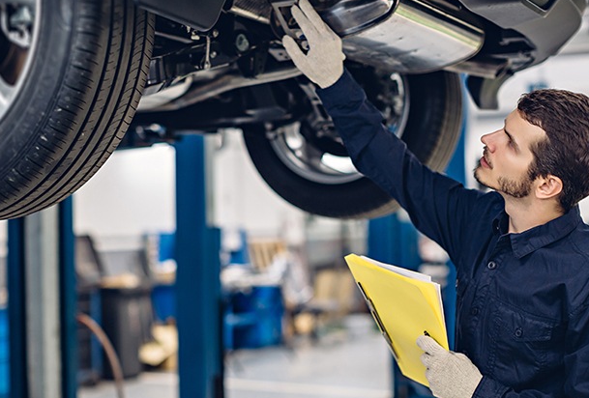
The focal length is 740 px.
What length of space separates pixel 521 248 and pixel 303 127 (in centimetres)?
91

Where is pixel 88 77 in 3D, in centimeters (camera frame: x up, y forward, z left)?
(18, 108, 30)

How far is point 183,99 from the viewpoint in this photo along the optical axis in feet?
5.91

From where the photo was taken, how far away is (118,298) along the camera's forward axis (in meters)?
6.60

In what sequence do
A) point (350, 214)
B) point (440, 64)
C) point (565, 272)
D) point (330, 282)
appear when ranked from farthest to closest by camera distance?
1. point (330, 282)
2. point (350, 214)
3. point (440, 64)
4. point (565, 272)

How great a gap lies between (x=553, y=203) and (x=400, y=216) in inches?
159

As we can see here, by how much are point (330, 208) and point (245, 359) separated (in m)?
5.71

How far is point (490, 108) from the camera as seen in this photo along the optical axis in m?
2.19

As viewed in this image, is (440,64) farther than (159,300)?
No

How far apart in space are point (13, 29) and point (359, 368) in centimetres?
612

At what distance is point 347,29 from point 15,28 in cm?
60

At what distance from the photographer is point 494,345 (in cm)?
144

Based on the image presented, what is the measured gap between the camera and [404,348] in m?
1.60

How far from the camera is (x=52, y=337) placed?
9.99ft

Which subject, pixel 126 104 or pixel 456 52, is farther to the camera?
pixel 456 52

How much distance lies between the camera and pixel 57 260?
3116 millimetres

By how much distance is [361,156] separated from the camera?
65.7 inches

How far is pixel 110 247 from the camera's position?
304 inches

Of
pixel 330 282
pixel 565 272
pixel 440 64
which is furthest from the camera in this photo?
pixel 330 282

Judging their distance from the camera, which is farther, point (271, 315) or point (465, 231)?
point (271, 315)

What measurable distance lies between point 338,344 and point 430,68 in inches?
279

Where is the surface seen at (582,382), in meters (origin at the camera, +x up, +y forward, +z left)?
(-0.32, 1.30, -0.51)

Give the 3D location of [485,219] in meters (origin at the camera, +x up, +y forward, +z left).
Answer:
(-0.05, 1.64, -0.42)
